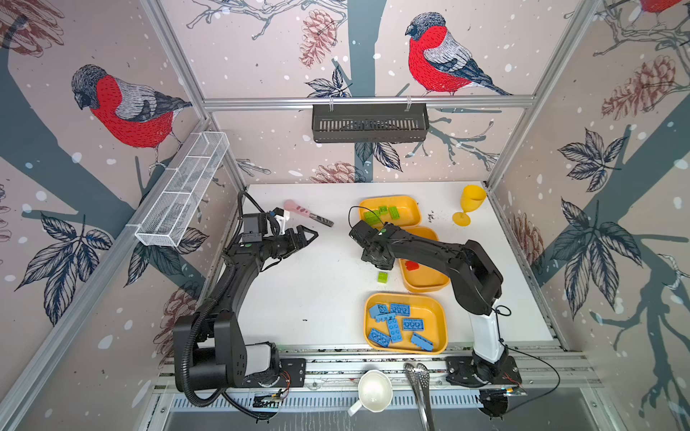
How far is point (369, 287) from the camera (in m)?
0.921
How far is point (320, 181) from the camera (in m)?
1.289
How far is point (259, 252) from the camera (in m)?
0.624
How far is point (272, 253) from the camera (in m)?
0.724
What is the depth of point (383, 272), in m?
0.935
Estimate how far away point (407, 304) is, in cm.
85.5
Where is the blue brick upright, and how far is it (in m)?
(395, 334), 0.799 m
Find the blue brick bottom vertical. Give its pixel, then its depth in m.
(382, 317), 0.823 m
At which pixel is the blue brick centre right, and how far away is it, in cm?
(410, 324), 81.3 cm
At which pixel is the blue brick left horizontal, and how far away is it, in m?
(376, 336), 0.790 m
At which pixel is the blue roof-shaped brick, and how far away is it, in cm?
(375, 310), 83.1 cm
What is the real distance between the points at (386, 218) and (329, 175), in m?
0.356
